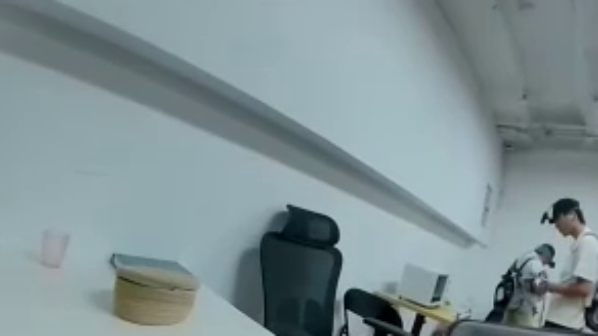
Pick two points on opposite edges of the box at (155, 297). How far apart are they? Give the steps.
Actual size ~ 18.4 cm
Endpoints: (116, 293), (194, 301)
Size in the image = sqrt((194 - 116)**2 + (301 - 293)**2) = 78 px
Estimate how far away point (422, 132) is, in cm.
214.7
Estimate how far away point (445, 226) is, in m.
3.035
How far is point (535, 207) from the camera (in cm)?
369.8
